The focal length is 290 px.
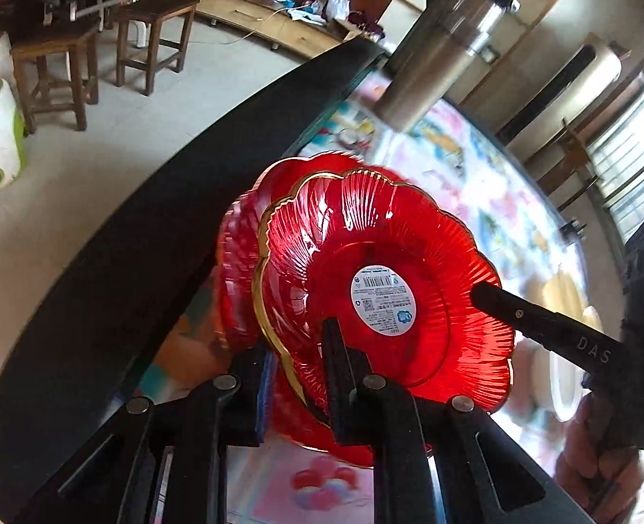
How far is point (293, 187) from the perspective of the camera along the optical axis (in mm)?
149

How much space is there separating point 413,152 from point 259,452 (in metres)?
0.363

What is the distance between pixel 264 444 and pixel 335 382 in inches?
3.88

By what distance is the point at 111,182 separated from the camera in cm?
86.0

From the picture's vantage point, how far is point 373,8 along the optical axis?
1.597m

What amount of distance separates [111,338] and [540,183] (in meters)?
2.046

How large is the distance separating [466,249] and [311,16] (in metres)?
2.254

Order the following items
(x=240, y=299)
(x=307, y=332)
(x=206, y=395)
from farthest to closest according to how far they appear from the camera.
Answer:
(x=307, y=332)
(x=240, y=299)
(x=206, y=395)

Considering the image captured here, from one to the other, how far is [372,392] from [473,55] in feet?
1.227

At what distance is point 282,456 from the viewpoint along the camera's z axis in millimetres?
142

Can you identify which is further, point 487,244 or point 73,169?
point 73,169

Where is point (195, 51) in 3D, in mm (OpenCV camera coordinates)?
(-787, -1348, 1381)

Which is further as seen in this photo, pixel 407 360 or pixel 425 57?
pixel 425 57

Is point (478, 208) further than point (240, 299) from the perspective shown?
Yes

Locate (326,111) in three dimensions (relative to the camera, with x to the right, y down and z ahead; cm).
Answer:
(0.7, -17.0, 30.1)

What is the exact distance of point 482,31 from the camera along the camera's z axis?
22.2cm

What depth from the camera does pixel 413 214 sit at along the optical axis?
0.193 meters

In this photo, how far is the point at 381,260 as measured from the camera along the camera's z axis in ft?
0.610

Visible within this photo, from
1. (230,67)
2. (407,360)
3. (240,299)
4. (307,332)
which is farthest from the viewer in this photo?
(230,67)

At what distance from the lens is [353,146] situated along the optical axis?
0.966ft

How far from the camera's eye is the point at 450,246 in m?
0.191

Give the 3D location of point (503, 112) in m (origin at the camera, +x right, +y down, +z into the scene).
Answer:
(1.509, -1.175, 1.803)

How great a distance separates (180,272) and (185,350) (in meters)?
0.047
